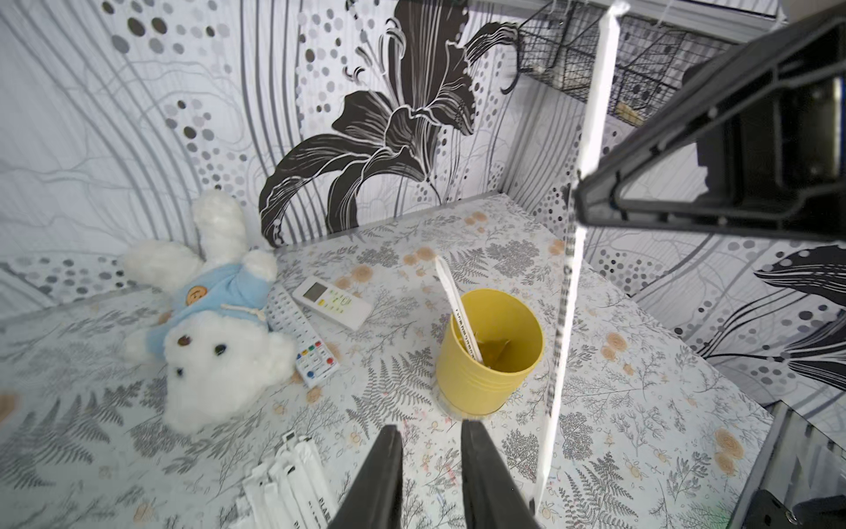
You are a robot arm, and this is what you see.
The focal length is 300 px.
Tap the yellow cup on its right side, camera view. Does the yellow cup end up farther or closer, relative to the soft toy?
1) farther
2) closer
2
If the soft toy and the yellow cup traded places, would the yellow cup then be on the left or right of the soft toy in the photo?
1) left
2) right
1
